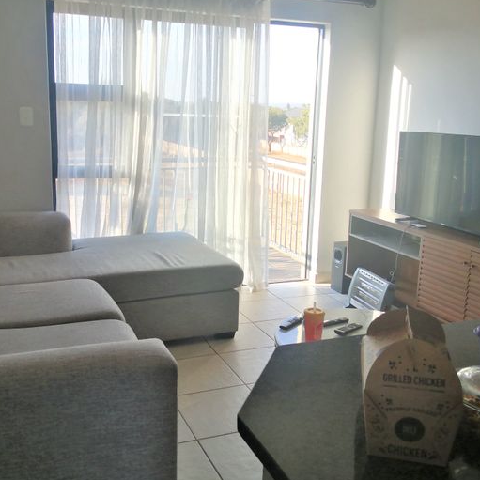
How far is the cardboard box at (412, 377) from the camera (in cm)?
87.0
